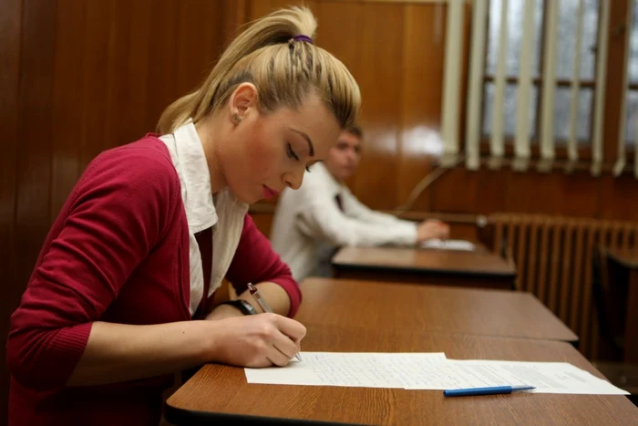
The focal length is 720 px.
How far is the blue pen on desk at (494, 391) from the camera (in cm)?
99.7
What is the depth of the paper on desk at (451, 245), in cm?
344.3
